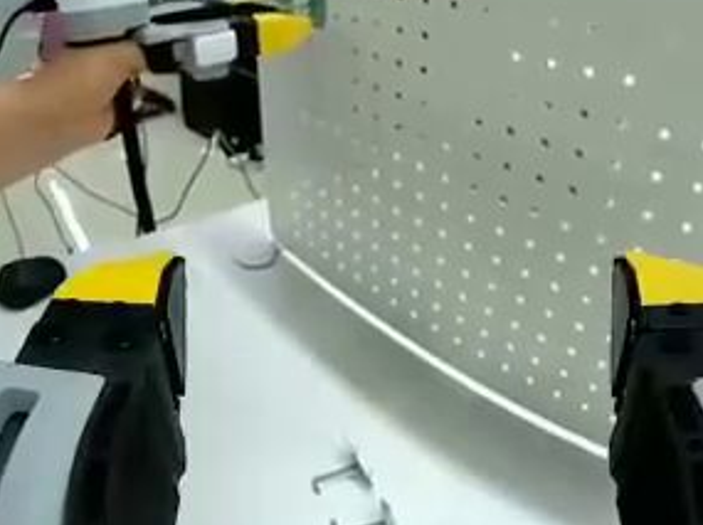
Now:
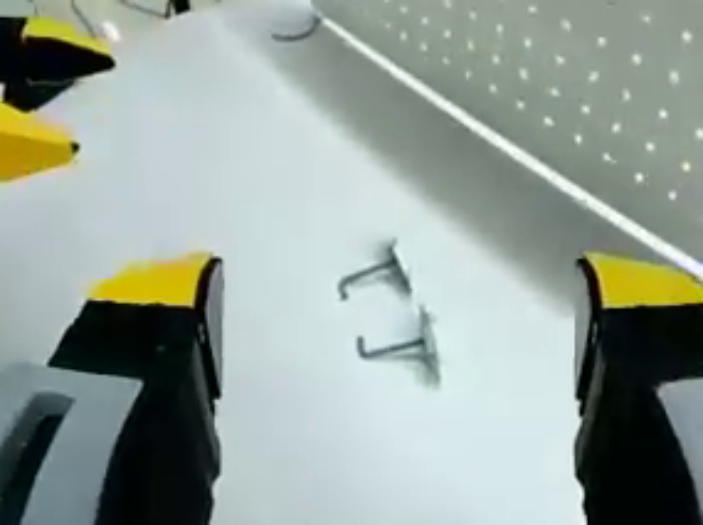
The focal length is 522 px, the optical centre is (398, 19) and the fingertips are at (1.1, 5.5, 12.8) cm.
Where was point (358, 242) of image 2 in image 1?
[325, 447]
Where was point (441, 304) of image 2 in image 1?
[400, 498]
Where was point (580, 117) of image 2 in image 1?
[535, 343]
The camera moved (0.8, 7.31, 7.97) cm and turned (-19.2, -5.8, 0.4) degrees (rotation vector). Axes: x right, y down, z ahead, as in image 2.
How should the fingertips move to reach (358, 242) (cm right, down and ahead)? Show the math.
Same point in image 1: (325, 447)
Lens distortion: too large to triangulate
Depth ≈ 31.4 cm
Right of the camera ≈ -2.5 cm
Down from the camera ≈ 14.4 cm
Offset = (right, down, depth) - fingertips = (-2.5, 14.4, 31.4) - (1.1, 5.5, 12.8) = (-3.6, 8.9, 18.6) cm
Would closing now pinch that exact spot? no
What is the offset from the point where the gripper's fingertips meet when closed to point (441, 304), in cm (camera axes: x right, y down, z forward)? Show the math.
Same point in image 1: (400, 498)
Lens distortion: too large to triangulate
Depth ≈ 27.2 cm
Right of the camera ≈ 2.5 cm
Down from the camera ≈ 16.7 cm
Offset = (right, down, depth) - fingertips = (2.5, 16.7, 27.2) - (1.1, 5.5, 12.8) = (1.4, 11.2, 14.4) cm
Would closing now pinch that exact spot? no
